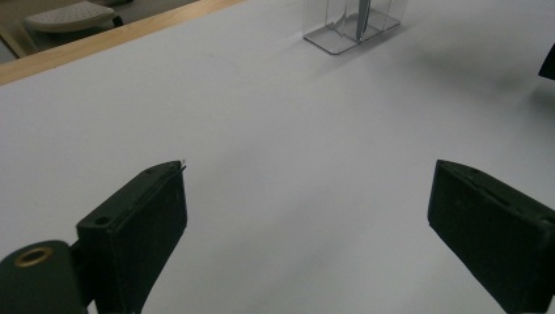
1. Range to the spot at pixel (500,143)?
23.8 cm
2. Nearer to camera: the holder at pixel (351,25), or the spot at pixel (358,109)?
the spot at pixel (358,109)
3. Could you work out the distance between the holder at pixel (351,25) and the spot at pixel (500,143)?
18.6 cm
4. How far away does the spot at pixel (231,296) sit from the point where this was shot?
16.9 cm
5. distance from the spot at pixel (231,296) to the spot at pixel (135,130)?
17.4 cm
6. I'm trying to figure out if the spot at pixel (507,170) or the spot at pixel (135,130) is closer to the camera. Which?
the spot at pixel (507,170)
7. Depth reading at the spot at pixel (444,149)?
23.6 cm
